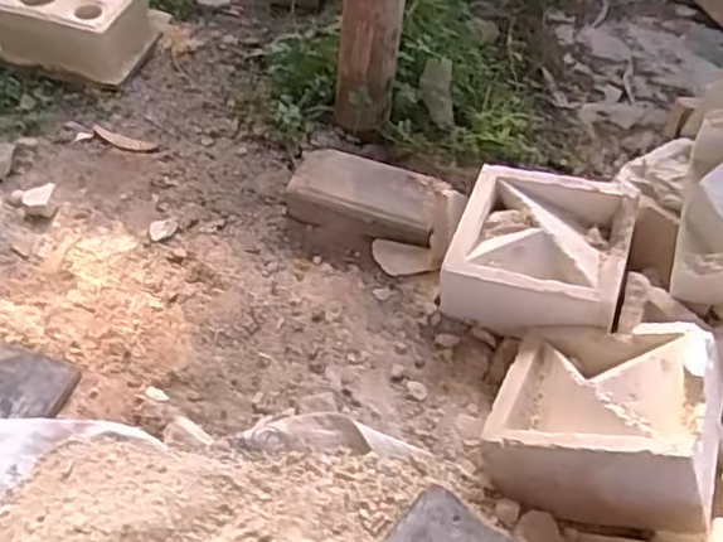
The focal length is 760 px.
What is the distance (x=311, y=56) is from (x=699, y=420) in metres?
0.822

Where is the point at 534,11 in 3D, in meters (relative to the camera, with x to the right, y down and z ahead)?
(0.342, -0.511, 1.501)

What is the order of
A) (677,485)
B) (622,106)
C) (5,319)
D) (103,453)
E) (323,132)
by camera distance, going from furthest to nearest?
(622,106), (323,132), (5,319), (103,453), (677,485)

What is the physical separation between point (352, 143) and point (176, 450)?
574mm

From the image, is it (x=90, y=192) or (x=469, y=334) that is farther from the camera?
(x=90, y=192)

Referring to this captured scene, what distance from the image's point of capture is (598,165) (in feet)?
3.917

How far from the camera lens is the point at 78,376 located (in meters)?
0.863

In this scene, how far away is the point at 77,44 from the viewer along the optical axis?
1.299m

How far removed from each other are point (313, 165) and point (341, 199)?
7.9cm

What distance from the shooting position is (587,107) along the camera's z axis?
1.317 meters

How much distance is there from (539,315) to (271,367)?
31.6cm

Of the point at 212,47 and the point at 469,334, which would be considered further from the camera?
the point at 212,47

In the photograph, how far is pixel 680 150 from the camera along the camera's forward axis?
1045 millimetres

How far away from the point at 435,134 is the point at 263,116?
283mm

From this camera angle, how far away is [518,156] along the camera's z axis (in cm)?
109.4

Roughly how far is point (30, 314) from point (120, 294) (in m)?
0.107

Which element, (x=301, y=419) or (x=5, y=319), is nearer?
(x=301, y=419)

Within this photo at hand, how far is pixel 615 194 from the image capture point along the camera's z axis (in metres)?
0.941

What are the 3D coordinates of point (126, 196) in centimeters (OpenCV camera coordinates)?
(-34.3, -10.9, 110.8)

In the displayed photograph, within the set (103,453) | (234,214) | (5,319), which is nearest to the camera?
(103,453)

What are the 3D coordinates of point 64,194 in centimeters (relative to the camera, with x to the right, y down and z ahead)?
(-42.8, -11.0, 109.7)

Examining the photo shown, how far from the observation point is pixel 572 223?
3.170 feet

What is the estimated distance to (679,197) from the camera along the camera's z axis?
3.120 feet
